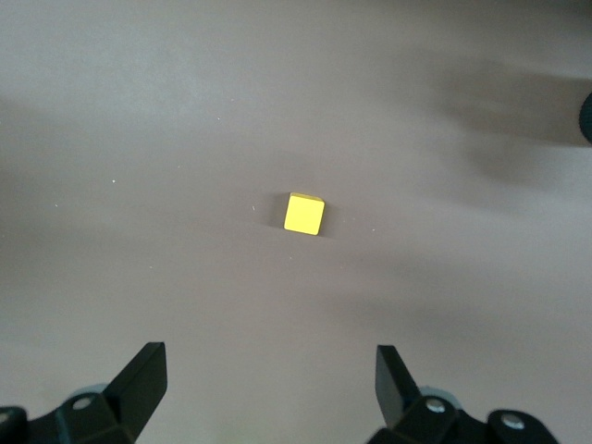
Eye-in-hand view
Along the gripper's forward direction, how far do the fingertips have left to the block near column 304, row 213? No need to be exact.
~0.35 metres
Where's the block near column 304, row 213 relative to the claw, left or right?
right
Up or down in the image to point at the block near column 304, row 213?
up
